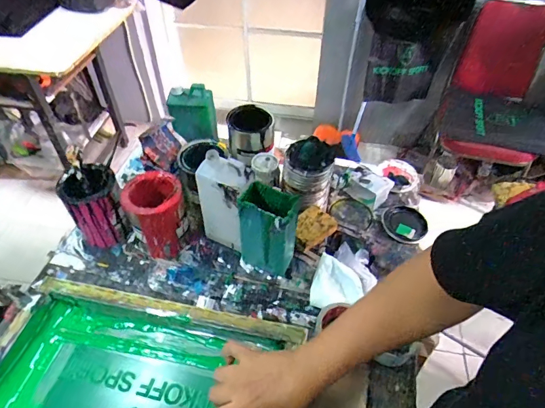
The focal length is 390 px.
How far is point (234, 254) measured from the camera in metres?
0.795

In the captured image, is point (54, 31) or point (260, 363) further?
point (54, 31)

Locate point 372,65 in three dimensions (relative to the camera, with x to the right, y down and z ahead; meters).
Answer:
(0.468, -0.652, 1.832)

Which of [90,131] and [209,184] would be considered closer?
[209,184]

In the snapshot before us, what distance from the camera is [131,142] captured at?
7.882 ft

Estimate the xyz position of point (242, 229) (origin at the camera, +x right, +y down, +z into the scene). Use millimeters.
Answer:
(-57, 49, 736)

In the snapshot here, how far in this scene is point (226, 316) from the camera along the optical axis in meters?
0.657

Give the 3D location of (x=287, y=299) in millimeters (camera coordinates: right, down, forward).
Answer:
(29, 188, 763)

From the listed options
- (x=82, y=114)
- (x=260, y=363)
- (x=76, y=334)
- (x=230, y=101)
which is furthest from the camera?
(x=230, y=101)

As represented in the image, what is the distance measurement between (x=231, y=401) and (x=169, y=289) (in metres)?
0.347

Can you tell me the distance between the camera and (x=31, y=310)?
2.298 feet

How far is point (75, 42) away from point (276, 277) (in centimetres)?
172.8

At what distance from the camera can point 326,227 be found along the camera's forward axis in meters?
0.812

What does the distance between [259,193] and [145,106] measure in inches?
75.21

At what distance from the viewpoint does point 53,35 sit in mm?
1873

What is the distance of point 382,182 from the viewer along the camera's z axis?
3.005ft

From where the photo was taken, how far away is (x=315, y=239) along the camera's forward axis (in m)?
0.807

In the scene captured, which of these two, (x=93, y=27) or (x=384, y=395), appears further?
(x=93, y=27)

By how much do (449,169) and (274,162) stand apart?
1.594 m

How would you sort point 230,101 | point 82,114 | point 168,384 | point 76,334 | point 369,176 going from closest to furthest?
point 168,384 < point 76,334 < point 369,176 < point 82,114 < point 230,101

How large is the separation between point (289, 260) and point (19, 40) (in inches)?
65.90

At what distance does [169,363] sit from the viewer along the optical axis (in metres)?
0.648

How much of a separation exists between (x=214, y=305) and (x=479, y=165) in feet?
6.265
